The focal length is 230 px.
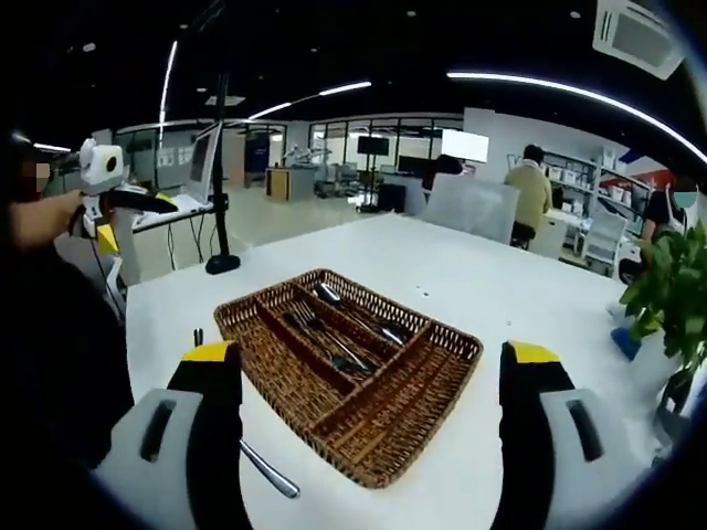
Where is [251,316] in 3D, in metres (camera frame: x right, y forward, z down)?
(-0.207, 0.372, 0.128)

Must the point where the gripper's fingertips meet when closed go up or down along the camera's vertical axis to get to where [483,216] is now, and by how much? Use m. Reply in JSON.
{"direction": "up", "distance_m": 0.189}

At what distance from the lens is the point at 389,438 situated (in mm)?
192

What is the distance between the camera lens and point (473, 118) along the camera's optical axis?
448.3 cm

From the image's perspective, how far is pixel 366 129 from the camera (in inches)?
212.61

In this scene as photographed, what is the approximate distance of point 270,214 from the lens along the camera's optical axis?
4176 mm

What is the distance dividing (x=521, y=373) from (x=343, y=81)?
5208 millimetres

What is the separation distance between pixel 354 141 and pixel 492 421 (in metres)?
6.109

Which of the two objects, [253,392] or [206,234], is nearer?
[253,392]

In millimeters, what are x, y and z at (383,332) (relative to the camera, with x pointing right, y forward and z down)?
(29, 364, 143)

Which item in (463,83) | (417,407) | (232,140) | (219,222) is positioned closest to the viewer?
(417,407)

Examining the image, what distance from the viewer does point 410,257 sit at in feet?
2.265

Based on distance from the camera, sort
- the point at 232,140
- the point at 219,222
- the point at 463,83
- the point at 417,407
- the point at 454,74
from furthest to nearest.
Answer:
the point at 232,140, the point at 463,83, the point at 454,74, the point at 219,222, the point at 417,407

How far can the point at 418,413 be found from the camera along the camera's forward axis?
225 mm

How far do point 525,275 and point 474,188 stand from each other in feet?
1.795

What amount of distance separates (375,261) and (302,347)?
39.3 centimetres

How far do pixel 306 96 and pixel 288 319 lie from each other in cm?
571.1

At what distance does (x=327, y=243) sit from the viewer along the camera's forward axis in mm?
764

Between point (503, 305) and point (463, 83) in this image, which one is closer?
point (503, 305)

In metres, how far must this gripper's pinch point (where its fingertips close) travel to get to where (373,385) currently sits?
0.160

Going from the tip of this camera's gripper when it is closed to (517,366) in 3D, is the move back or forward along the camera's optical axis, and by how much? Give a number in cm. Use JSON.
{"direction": "back", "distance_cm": 4.9}

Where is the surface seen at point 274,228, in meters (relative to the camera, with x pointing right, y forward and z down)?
(-1.437, 3.464, -0.279)

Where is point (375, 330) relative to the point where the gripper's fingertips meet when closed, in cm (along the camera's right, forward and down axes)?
(0.3, 24.4, 8.6)

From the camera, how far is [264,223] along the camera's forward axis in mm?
3645

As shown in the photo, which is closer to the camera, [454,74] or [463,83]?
[454,74]

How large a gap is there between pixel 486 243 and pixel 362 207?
419.0cm

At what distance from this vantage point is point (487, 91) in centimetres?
353.2
